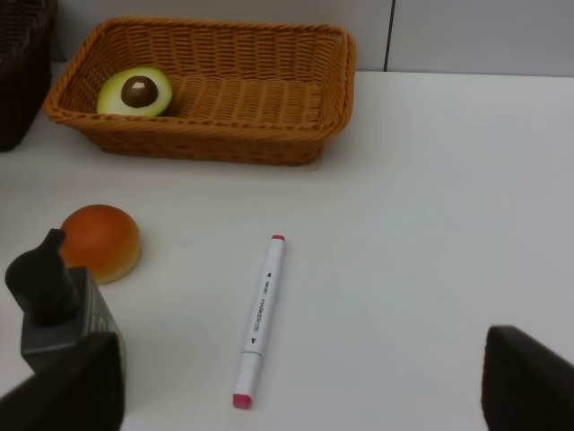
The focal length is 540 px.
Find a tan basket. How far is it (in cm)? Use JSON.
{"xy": [264, 90], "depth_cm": 64.4}
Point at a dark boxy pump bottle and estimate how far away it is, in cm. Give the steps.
Position in the image: (60, 301)
Opposite edges: (23, 330), (99, 293)
Span in pixels = sqrt((99 - 23)^2 + (330 - 293)^2) = 85 px
Actual span ≈ 5.1 cm
Depth = focal length * actual span / span in pixels = 540 * 5.1 / 85 = 32.4 cm
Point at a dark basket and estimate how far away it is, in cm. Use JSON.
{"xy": [27, 20], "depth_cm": 62.5}
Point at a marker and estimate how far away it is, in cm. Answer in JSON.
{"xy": [256, 343], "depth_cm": 40.5}
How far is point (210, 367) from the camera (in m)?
0.41
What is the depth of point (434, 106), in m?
0.62
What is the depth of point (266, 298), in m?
0.44
